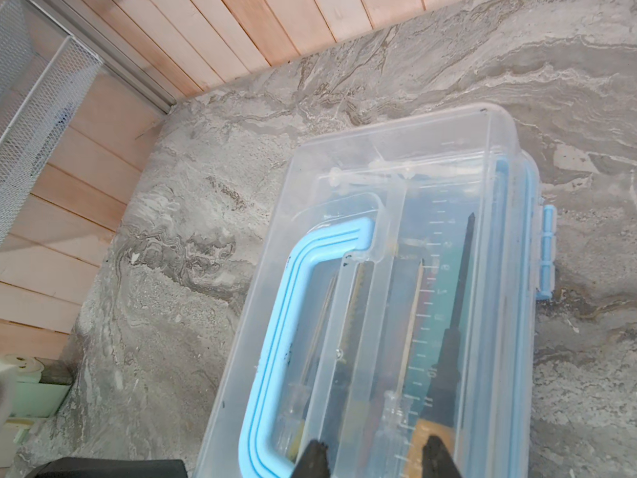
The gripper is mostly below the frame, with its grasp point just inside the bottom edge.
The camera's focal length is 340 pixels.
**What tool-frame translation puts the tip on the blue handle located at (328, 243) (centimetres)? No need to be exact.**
2 cm to the left, 2 cm up, 10 cm forward

